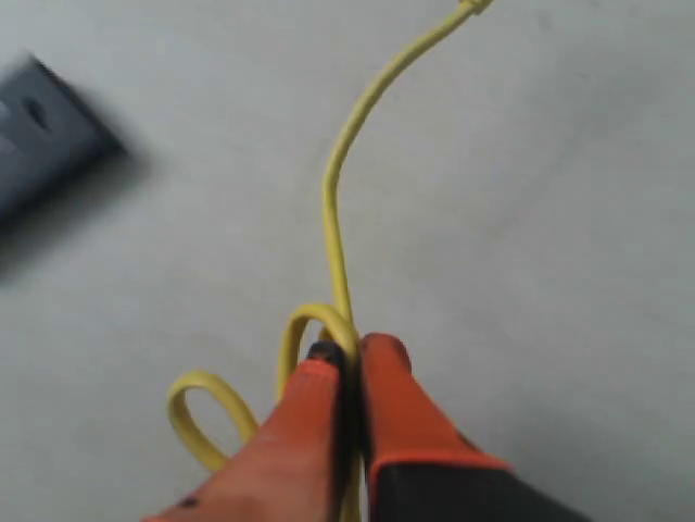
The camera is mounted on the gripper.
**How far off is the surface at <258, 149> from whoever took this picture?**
approx. 9.2 in

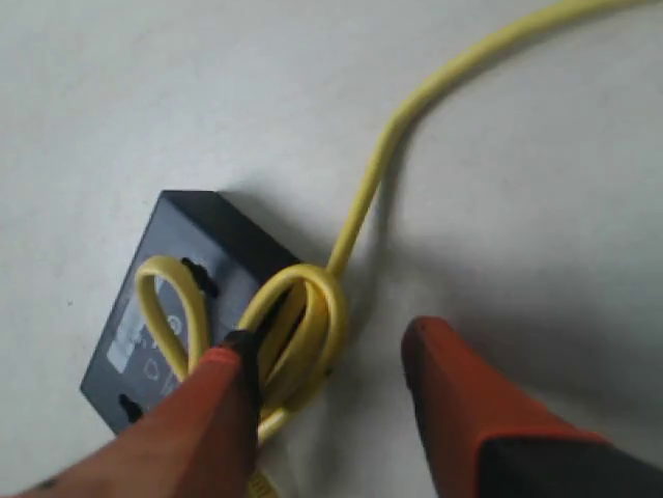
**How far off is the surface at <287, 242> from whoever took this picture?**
approx. 6.5 in

